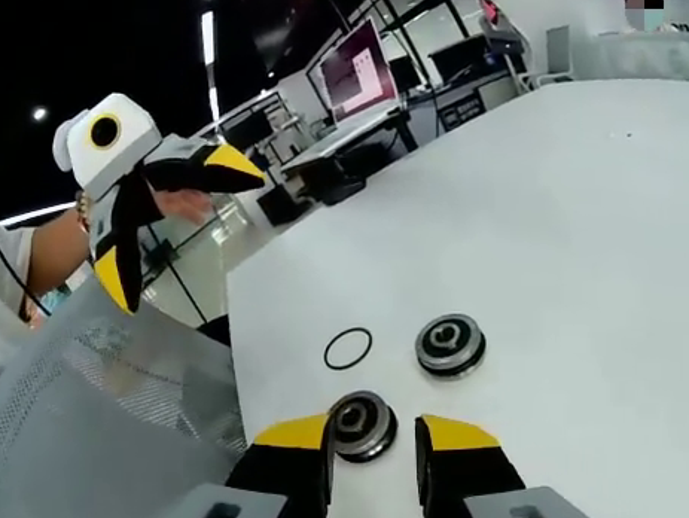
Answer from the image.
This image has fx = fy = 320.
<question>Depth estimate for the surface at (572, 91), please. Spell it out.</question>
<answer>five hundred ninety-four millimetres</answer>
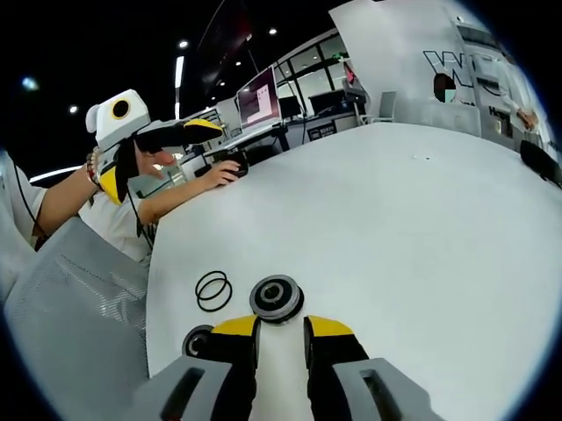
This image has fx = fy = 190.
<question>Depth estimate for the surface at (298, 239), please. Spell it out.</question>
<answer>two hundred twenty-two millimetres</answer>
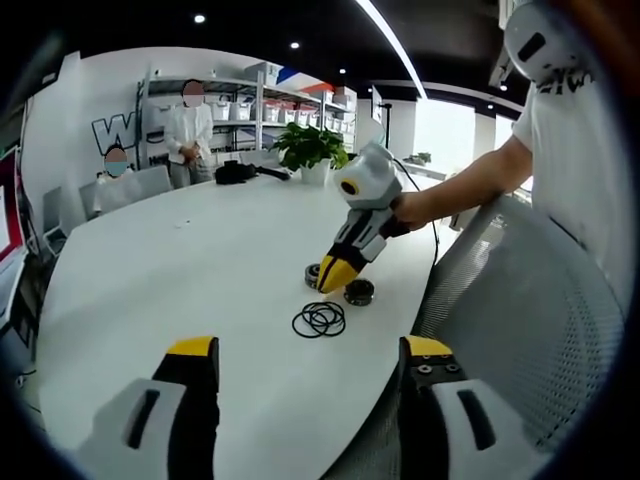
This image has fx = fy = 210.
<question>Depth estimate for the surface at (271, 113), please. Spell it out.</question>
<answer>two thousand four hundred sixty-three millimetres</answer>
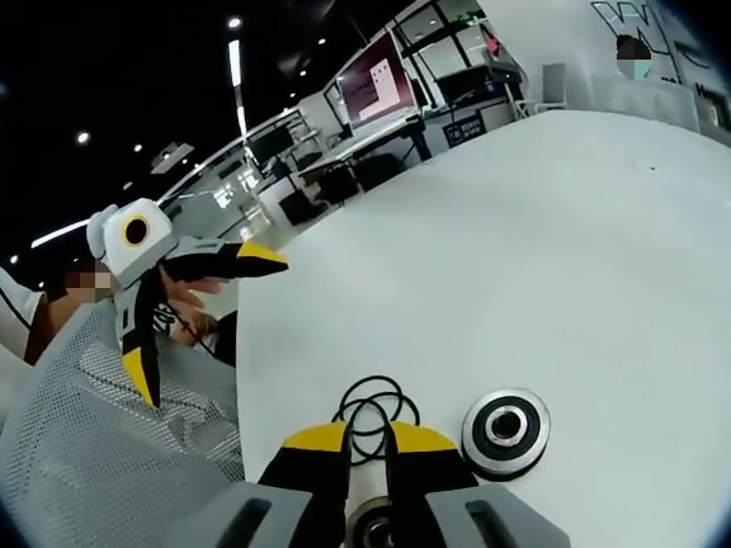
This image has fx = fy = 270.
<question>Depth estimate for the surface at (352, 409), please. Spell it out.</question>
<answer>one hundred sixty millimetres</answer>
